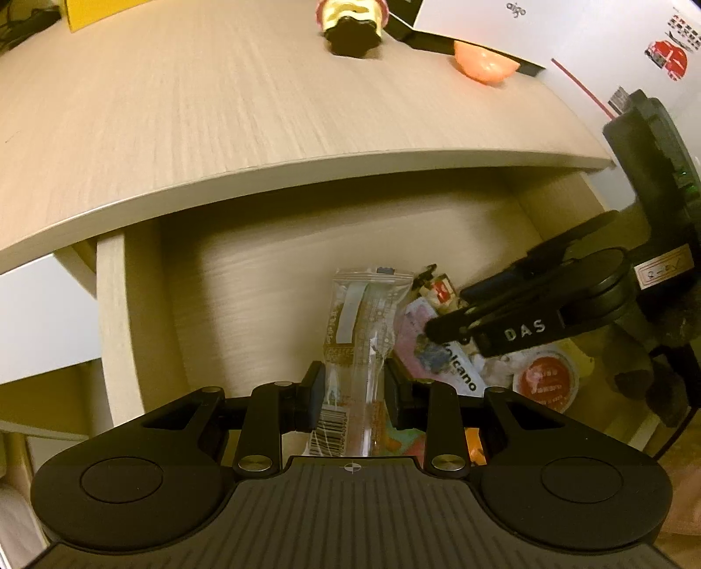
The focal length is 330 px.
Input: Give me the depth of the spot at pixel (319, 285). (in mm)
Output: ~232 mm
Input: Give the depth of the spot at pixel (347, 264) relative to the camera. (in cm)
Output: ~24.4 cm
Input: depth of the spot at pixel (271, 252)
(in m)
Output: ~0.232 m
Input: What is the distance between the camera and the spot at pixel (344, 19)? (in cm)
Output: ~14.5 cm
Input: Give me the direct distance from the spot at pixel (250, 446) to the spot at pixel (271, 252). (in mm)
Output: ~183 mm
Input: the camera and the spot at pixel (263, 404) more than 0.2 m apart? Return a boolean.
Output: False
